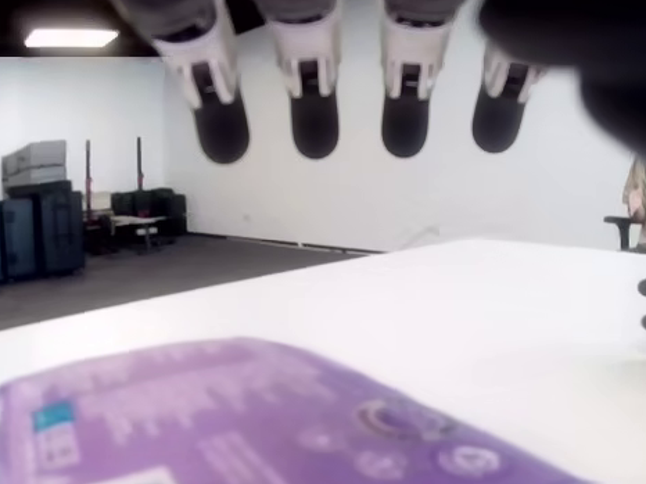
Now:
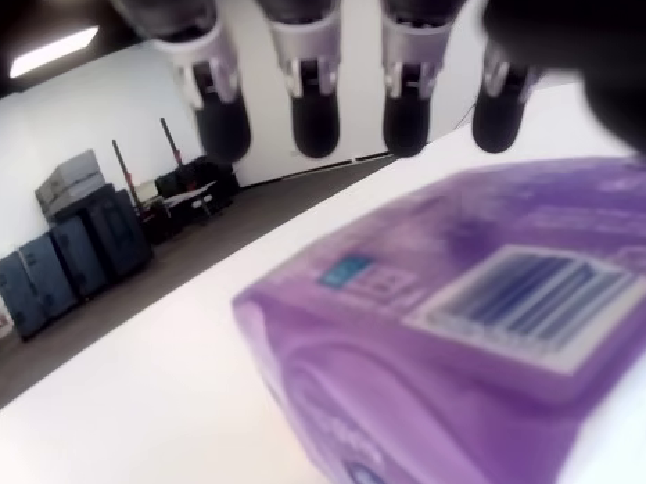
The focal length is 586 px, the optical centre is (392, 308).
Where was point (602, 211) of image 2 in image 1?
[272, 471]
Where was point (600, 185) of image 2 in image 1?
[309, 431]
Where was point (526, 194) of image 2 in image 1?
[241, 408]
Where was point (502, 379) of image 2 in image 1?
out of view
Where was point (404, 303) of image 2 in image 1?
out of view
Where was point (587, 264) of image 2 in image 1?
out of view
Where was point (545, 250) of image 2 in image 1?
out of view
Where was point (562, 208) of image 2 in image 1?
[246, 446]
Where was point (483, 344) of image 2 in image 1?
out of view
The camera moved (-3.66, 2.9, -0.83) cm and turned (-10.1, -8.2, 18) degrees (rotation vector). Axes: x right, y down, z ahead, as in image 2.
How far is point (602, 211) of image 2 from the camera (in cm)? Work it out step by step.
Same point in image 1: (272, 471)
Lens distortion: too large to triangulate
Depth by eye ≈ 9.6 cm
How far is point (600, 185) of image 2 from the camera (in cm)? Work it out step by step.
Same point in image 1: (309, 431)
Lens distortion: too large to triangulate
Depth by eye ≈ 10.6 cm
